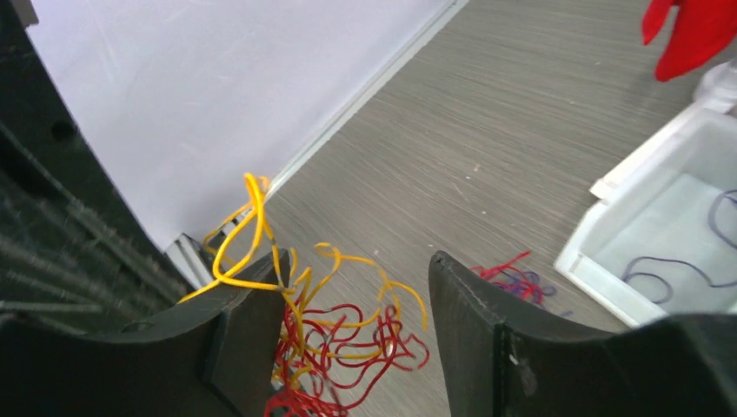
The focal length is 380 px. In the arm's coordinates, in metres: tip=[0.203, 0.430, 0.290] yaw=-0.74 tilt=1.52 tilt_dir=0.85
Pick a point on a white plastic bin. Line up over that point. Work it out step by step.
White plastic bin: at (646, 221)
Spot straight below the gripper: (474, 390)
Offset right in the picture ≈ 0.194 m
Offset up in the picture ≈ 0.135 m
Picture right, in the arm's axes = (cos(yaw), sin(yaw)) = (cos(-0.74), sin(-0.74)) = (0.738, -0.674)
Picture up, in the arm's axes = (-sin(yaw), cos(yaw)) = (0.674, 0.738)
Move = offset right × picture right + offset up × picture up = 0.194 × (0.738, -0.674) + 0.135 × (0.674, 0.738) = (0.234, -0.031) m
Target = tip + move = (0.203, 0.430) + (0.234, -0.031) = (0.437, 0.399) m
Distance to move = √(0.234² + (-0.031)²) = 0.236 m
Lined up already (within 0.02 m)? 0.236 ≥ 0.02, so no
